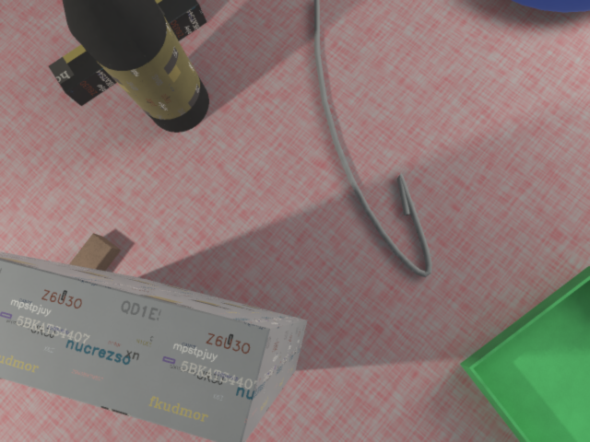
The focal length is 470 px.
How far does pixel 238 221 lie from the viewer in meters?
0.551

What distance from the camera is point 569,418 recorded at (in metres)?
0.479

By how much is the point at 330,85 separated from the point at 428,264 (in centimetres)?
24.3

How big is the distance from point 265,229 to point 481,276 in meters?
0.244

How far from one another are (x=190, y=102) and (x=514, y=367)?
451 mm

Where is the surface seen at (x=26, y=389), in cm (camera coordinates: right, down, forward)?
(-30.4, 19.0, 53.4)

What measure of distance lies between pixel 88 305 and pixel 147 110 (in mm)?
338

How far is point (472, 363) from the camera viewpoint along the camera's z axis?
471 millimetres

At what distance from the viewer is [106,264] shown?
0.546 meters

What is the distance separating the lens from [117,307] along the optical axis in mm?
233

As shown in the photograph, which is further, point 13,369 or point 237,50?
point 237,50

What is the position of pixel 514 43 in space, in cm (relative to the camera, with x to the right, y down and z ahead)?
(26.2, -21.2, 56.4)

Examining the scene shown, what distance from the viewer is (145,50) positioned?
417 millimetres

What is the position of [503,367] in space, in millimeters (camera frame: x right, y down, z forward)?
(218, 153, 493)

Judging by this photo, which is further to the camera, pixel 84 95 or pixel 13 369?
pixel 84 95

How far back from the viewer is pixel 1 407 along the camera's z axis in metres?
0.533

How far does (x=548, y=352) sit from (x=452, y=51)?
0.358m

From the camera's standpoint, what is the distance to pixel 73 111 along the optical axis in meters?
0.597

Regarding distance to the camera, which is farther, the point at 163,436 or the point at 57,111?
the point at 57,111

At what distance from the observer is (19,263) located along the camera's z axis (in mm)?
243

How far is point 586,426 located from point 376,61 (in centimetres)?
45.7

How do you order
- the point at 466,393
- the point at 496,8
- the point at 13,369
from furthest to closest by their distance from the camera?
1. the point at 496,8
2. the point at 466,393
3. the point at 13,369

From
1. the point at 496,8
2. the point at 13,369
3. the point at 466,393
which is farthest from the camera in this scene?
the point at 496,8
